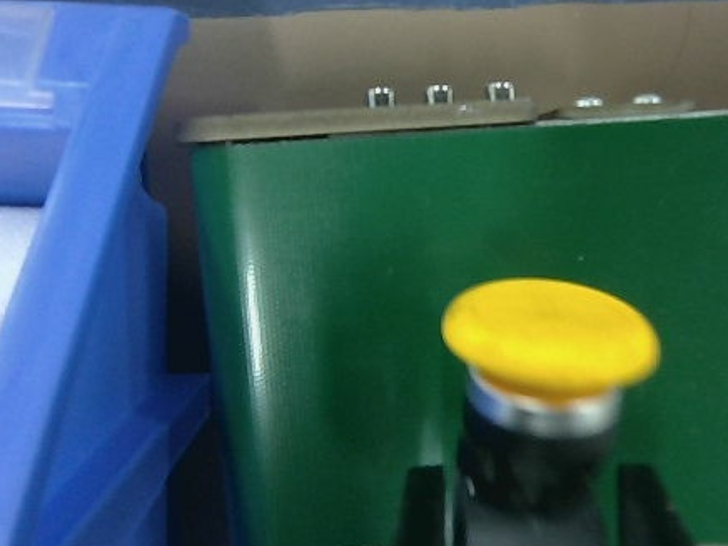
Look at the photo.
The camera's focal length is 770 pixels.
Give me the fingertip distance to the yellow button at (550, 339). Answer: Approx. 42mm.
